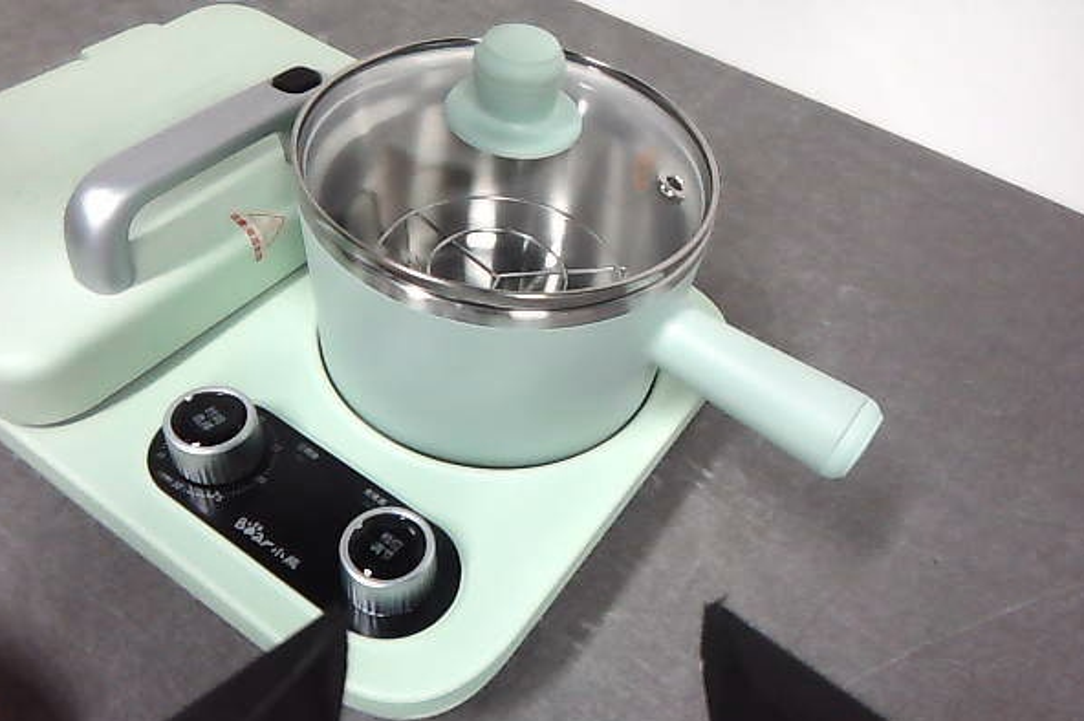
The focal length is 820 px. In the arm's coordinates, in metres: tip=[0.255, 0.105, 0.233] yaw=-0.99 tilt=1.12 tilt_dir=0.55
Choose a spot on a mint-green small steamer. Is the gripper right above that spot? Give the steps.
Mint-green small steamer: at (473, 366)
Where the gripper would land: below the image
Gap right in the image ~ -0.013 m
Gap up in the image ~ 0.151 m
Image right, in the arm's axes = (cos(yaw), sin(yaw)) = (cos(-0.99), sin(-0.99)) = (0.549, -0.836)
Image up, in the arm's axes = (-sin(yaw), cos(yaw)) = (0.836, 0.549)
Move = gap right * image right + gap up * image up = -0.013 * (0.549, -0.836) + 0.151 * (0.836, 0.549) = (0.119, 0.094) m
Target = tip + move = (0.255, 0.105) + (0.119, 0.094) = (0.374, 0.199) m
Distance to move = sqrt(0.119**2 + 0.094**2) = 0.152 m
Lined up (within 0.02 m)? 0.152 >= 0.02, so no
